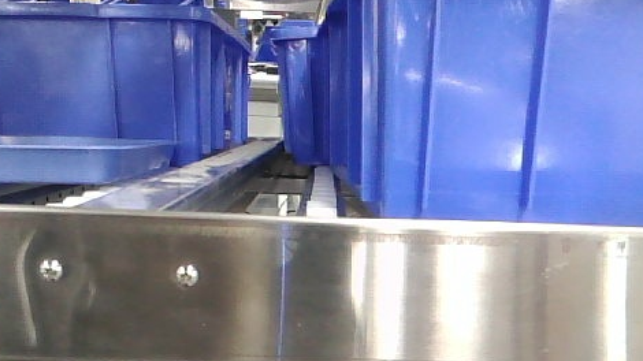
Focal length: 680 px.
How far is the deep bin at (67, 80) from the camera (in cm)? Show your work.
Actual size ≈ 13.2 cm
Opposite edges: (61, 134), (77, 5)
Apparent size = √((77 − 61)² + (134 − 5)²) = 130 px
Distance = focal length × actual size ÷ apparent size = 680 × 13.2 ÷ 130 = 69.0 cm
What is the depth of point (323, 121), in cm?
90.4
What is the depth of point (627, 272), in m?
0.28
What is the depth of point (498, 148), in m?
0.36
